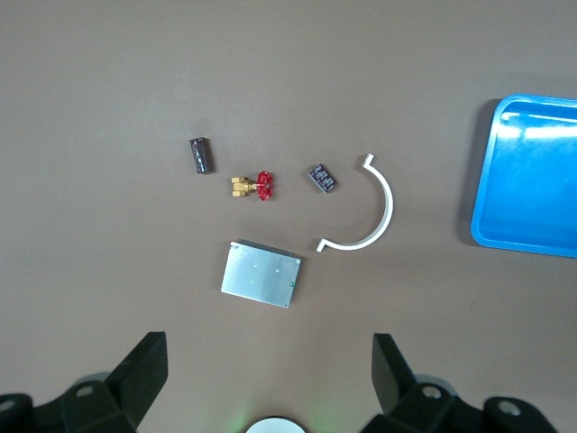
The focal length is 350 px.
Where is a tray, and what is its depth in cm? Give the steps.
Position in the image: (526, 207)
Opposite edges: (522, 251), (541, 97)
Span in the image = √((541 - 522)² + (251 - 97)²) = 155 px
Real span ≈ 26.2 cm
Depth = focal length × real span / span in the image = 350 × 26.2 / 155 = 59.2 cm
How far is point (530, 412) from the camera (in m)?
0.094
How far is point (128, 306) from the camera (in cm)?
70.4
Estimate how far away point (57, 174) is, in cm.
66.5
